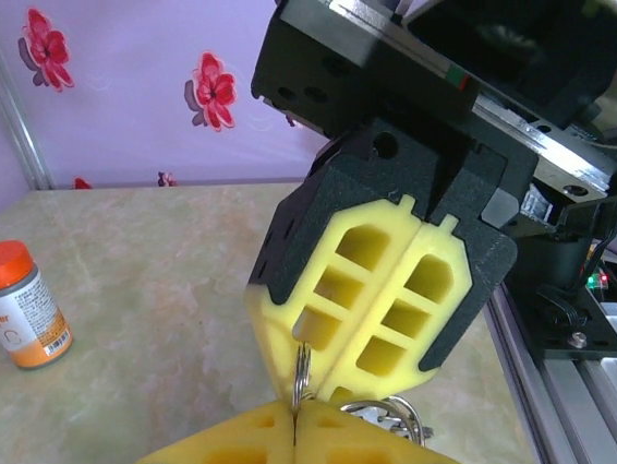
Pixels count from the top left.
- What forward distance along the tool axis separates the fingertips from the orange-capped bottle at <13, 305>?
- 8.5 inches.
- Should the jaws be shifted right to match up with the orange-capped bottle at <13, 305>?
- No.
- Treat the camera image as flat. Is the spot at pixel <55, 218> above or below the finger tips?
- Above.
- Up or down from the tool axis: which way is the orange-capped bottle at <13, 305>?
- Down.
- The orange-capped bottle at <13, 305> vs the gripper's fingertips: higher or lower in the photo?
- Higher.
